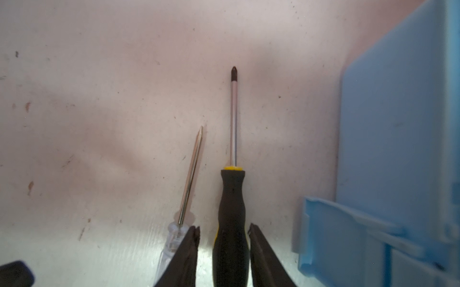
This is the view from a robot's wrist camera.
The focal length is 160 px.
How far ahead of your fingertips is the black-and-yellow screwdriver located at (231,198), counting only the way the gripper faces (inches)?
0.8

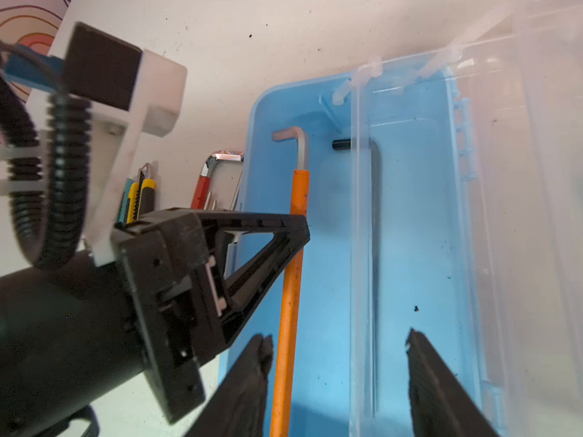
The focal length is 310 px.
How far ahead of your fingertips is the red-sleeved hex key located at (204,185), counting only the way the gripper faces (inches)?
9.1

